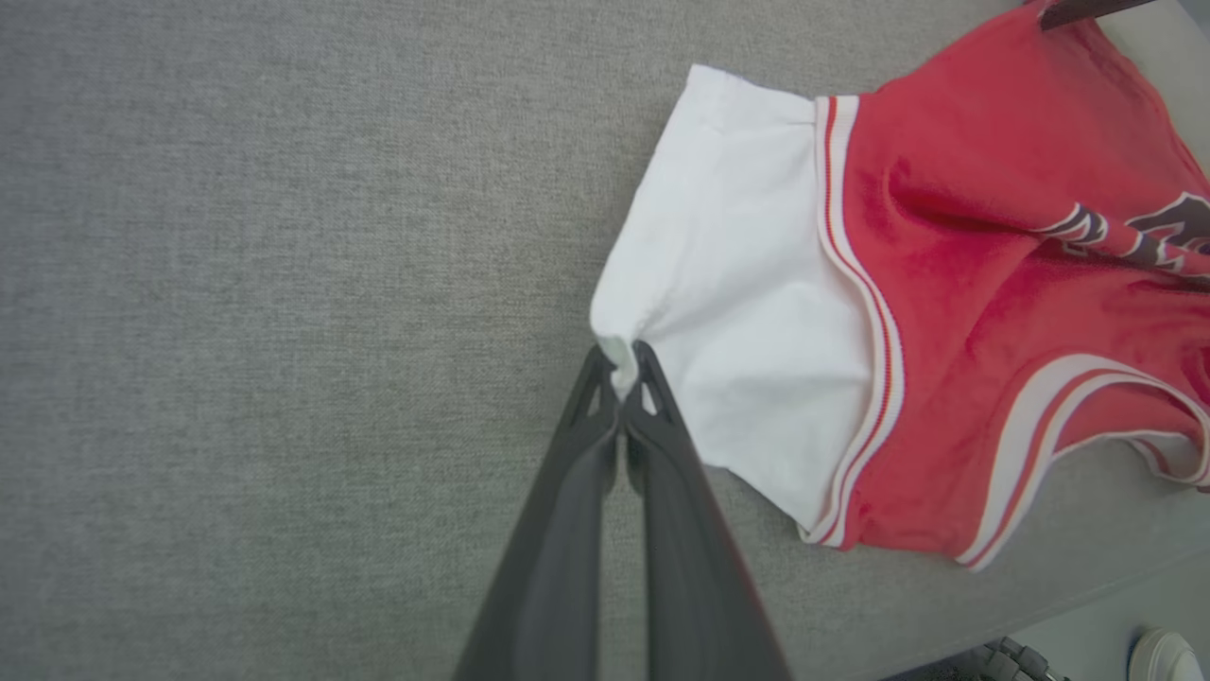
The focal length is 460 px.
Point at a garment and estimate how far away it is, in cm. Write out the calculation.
Position in the image: (1010, 220)
Edges: (859, 97), (983, 566)
Span in the image = √((983 - 859)² + (566 - 97)²) = 485 px
True span ≈ 18.5 cm
Distance from the camera = focal length × true span / span in the image = 460 × 18.5 / 485 = 17.5 cm
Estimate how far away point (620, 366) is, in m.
0.095
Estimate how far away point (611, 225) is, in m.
0.155
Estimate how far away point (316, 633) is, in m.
0.119
